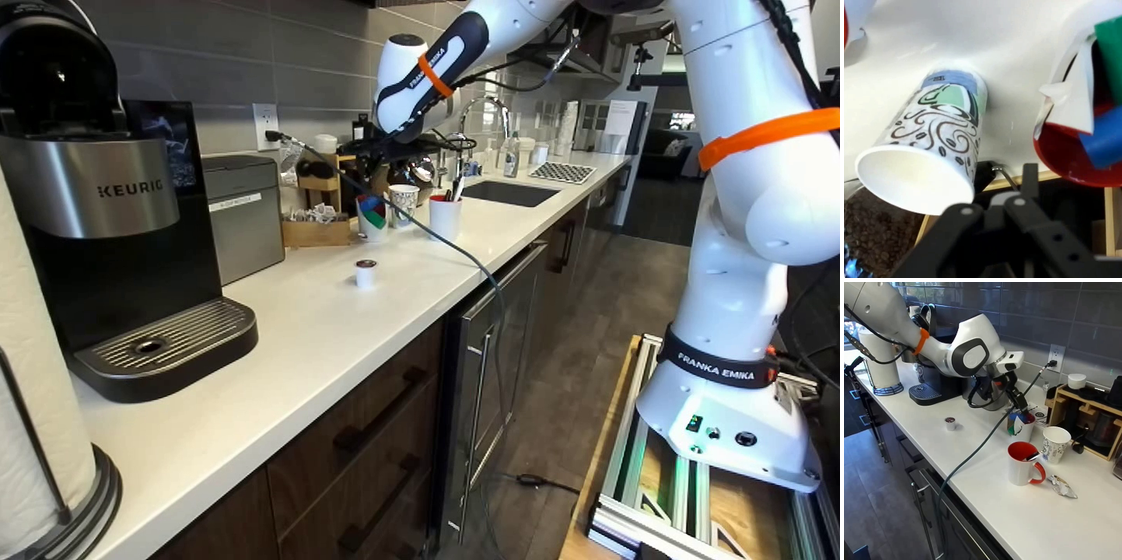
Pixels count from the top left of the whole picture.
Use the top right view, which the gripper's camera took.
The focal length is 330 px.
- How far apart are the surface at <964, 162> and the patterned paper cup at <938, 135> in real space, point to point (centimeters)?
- 2.7 cm
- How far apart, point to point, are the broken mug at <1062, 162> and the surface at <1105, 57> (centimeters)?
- 7.2 cm
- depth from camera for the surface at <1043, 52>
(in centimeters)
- 27.9 cm
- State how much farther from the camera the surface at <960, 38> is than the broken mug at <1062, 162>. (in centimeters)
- 7.4 cm
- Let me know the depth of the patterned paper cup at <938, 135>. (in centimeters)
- 24.3 cm
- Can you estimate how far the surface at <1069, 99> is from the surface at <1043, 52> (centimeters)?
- 12.1 cm
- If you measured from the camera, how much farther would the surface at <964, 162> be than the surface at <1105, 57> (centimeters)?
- 5.2 cm
